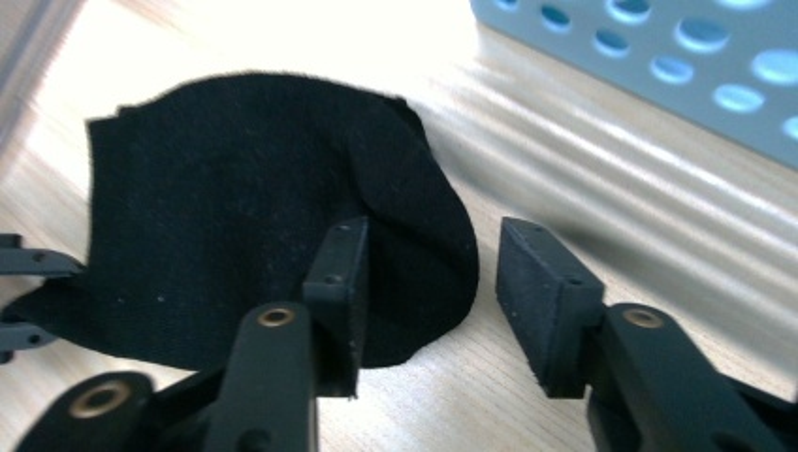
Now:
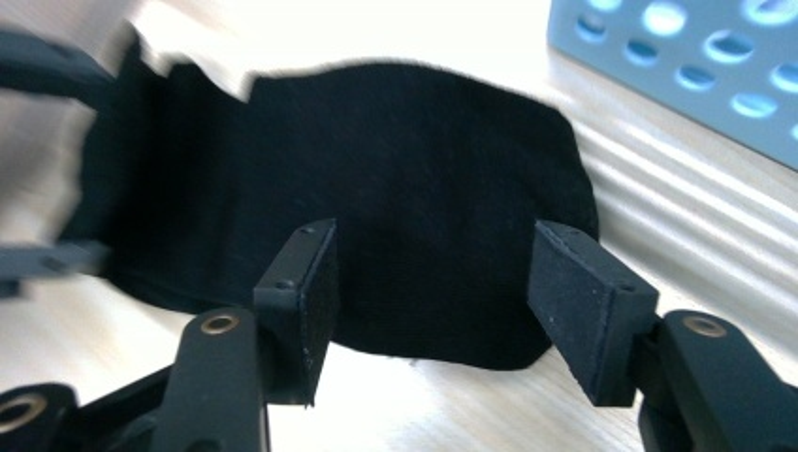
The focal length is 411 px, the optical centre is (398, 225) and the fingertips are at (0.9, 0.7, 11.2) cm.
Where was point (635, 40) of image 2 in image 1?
[546, 5]
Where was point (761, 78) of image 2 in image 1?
[668, 38]
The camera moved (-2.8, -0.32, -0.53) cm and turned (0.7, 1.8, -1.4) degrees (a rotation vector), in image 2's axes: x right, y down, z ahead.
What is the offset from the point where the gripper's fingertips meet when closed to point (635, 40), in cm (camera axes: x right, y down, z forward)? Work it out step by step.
In image 1: (546, 5)
Lens distortion: small
With the camera's turn undone = (546, 5) rotated by (-0.7, -1.8, 1.4) degrees = (536, 17)
Parallax in x = 536 - 635 = -99 px
Pixels from centre = 536 - 398 = 138 px
Depth = (focal length * move right - pixels from centre * move ahead) / parallax = (411 * (-2.8) - 138 * (-0.53)) / (-99) = (-1150.8 - (-73.14)) / (-99) = -1077.66 / (-99) = 10.9 cm
Right of the camera = (x - centre x) * depth / focal length = (635 - 398) * 10.9 / 411 = 6.3 cm
Down from the camera = (y - centre y) * depth / focal length = (40 - 225) * 10.9 / 411 = -4.9 cm
Offset = (right, down, depth) - fingertips = (6.3, -4.9, 10.9) - (0.9, 0.7, 11.2) = (5.4, -5.6, -0.3) cm
If I closed now, would that point be between the fingertips? no
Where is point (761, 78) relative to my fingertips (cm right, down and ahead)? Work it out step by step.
In image 1: (668, 38)
Lens distortion: small
With the camera's turn undone = (668, 38) rotated by (-0.7, -1.8, 1.4) degrees = (653, 54)
Parallax in x = 653 - 761 = -108 px
Pixels from centre = 653 - 398 = 255 px
Depth = (focal length * move right - pixels from centre * move ahead) / parallax = (411 * (-2.8) - 255 * (-0.53)) / (-108) = (-1150.8 - (-135.15)) / (-108) = -1015.65 / (-108) = 9.4 cm
Right of the camera = (x - centre x) * depth / focal length = (761 - 398) * 9.4 / 411 = 8.3 cm
Down from the camera = (y - centre y) * depth / focal length = (78 - 225) * 9.4 / 411 = -3.4 cm
Offset = (right, down, depth) - fingertips = (8.3, -3.4, 9.4) - (0.9, 0.7, 11.2) = (7.4, -4.1, -1.8) cm
If I closed now, would that point be between the fingertips? no
